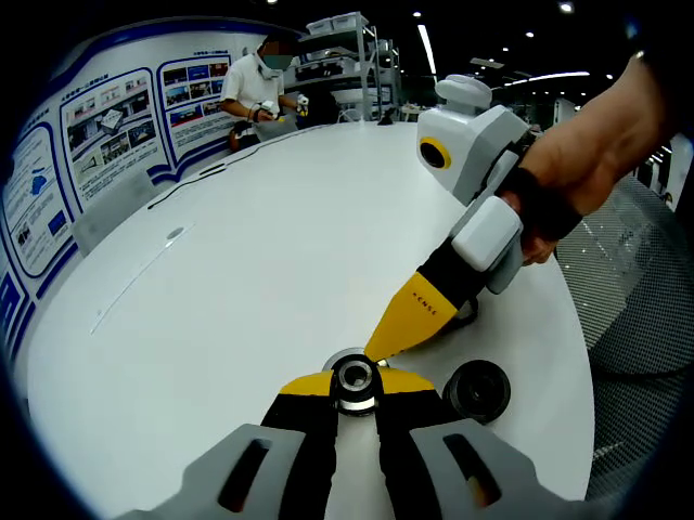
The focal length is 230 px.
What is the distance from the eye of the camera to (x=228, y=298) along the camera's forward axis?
0.204 meters

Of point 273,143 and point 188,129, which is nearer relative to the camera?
point 273,143

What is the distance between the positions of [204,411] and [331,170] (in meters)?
0.488

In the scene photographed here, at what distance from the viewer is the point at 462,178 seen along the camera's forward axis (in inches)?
5.41

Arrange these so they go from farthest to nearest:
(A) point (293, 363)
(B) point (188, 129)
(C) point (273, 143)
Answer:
(B) point (188, 129) → (C) point (273, 143) → (A) point (293, 363)

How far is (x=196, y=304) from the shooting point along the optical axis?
19.9 cm

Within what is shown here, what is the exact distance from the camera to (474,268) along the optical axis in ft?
0.312

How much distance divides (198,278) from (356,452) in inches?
9.69

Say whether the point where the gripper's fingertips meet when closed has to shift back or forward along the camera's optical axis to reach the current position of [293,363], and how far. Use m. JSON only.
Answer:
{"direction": "forward", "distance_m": 0.034}

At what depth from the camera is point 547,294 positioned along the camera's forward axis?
16.7cm

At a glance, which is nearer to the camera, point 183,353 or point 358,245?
point 183,353

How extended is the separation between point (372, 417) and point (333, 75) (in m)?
2.571

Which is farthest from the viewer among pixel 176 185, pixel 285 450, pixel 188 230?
pixel 176 185

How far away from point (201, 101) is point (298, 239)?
248.1cm

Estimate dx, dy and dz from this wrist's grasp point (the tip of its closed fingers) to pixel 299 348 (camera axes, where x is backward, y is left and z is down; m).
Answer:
(-0.044, 0.043, 0.003)

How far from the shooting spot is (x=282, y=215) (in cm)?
32.8

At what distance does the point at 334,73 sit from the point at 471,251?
2533 mm

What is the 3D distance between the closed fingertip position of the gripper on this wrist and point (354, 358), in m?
0.016

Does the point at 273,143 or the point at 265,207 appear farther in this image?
the point at 273,143

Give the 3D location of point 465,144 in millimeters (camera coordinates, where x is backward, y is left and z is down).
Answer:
(-112, -68, -73)

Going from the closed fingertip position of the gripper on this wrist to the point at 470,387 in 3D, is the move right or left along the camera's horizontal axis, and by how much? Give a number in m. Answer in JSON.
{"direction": "right", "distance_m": 0.064}

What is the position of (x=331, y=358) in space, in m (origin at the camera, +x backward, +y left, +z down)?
(-0.133, 0.013, 0.057)

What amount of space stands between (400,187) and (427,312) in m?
0.309

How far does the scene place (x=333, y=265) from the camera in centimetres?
22.9

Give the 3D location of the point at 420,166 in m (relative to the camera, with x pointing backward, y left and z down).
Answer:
(-0.469, -0.153, -0.226)

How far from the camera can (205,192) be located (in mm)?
513

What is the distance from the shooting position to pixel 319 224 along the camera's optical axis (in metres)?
0.293
